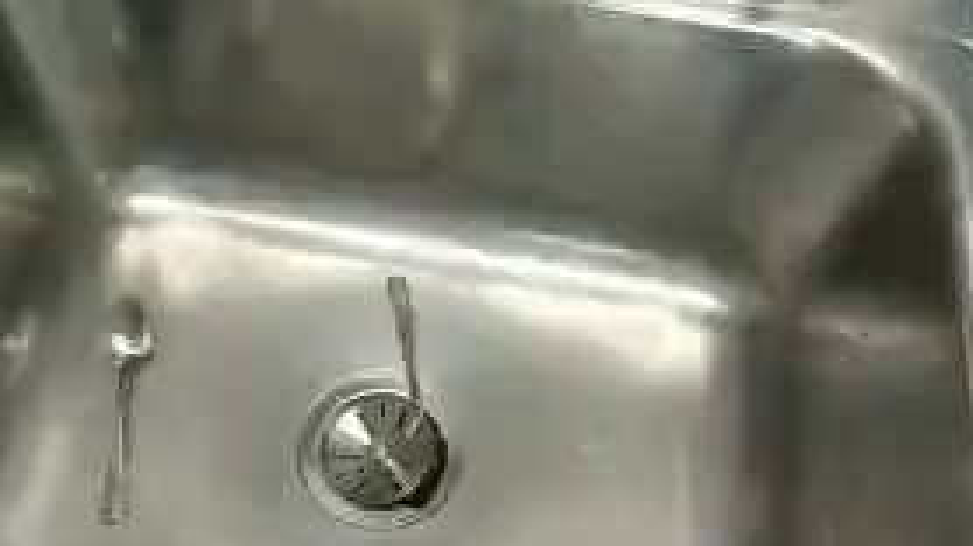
Let me know whether the drain at column 376, row 449 exceeds 15 centimetres in width. (yes/no) Answer: no
What's the distance from my viewpoint to the drain at column 376, row 449? Tell me briefly. Answer: The drain at column 376, row 449 appears at a camera distance of 58.4 centimetres.
